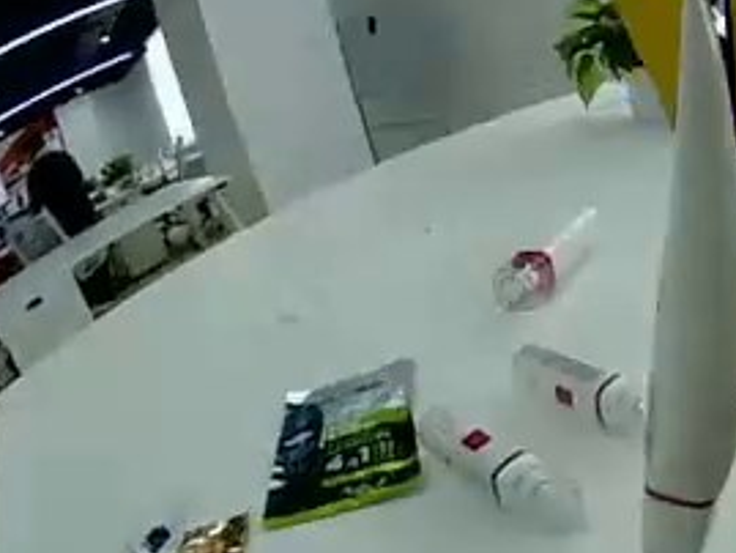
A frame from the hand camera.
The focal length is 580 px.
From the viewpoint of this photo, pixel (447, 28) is 324.1 cm away.
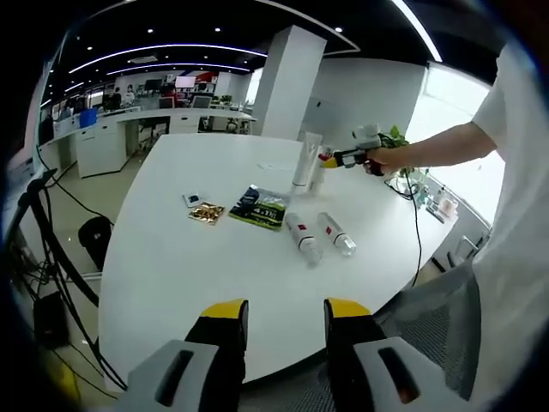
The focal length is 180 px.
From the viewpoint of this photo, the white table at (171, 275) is 22.5 cm away.
